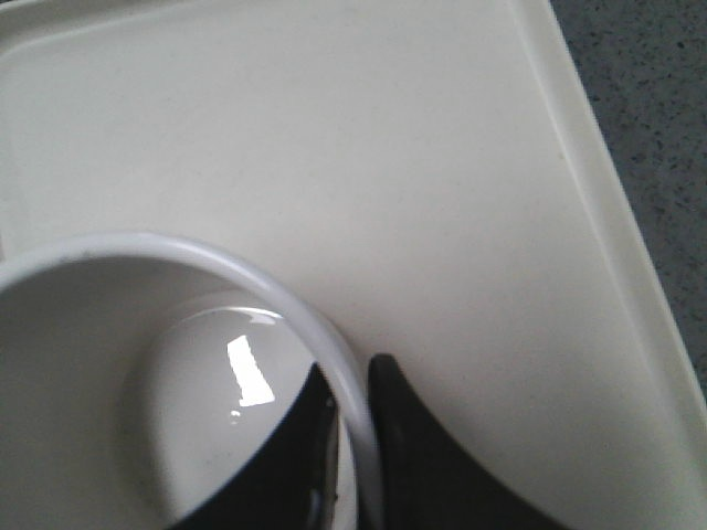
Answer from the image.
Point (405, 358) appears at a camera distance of 186 millimeters.
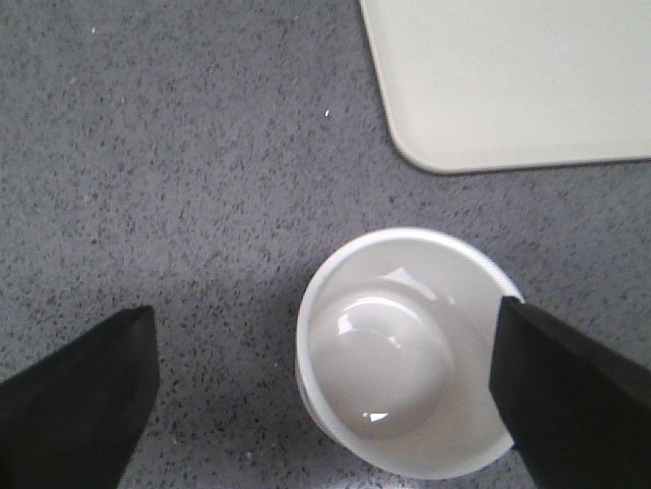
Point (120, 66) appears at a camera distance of 325 millimeters.
